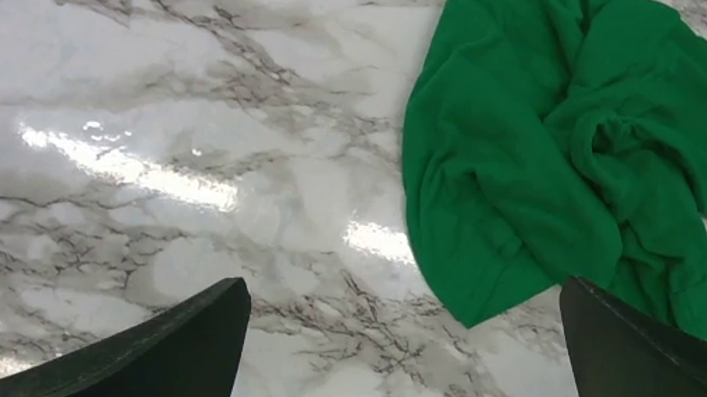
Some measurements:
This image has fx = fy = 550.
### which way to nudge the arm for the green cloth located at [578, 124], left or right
Easy: right.

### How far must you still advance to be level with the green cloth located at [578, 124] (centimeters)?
Something like 18 centimeters.

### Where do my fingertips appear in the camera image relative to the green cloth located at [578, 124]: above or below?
In the camera image, the fingertips are below the green cloth located at [578, 124].

